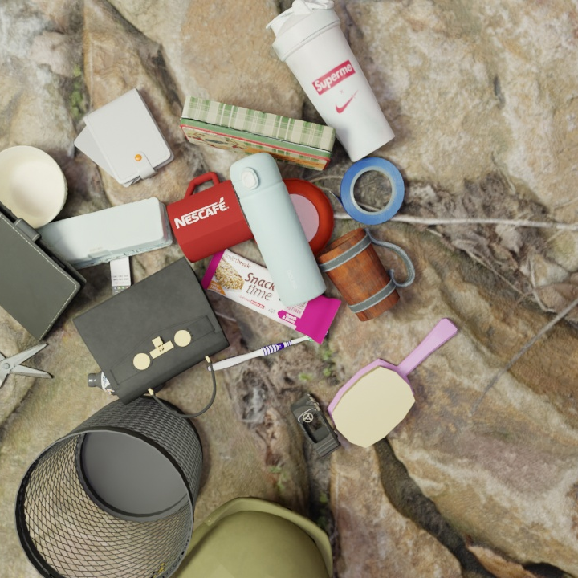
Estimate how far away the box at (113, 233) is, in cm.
105.0
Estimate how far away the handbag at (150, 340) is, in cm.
101.5
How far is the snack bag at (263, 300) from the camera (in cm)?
106.3
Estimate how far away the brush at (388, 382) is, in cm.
106.6
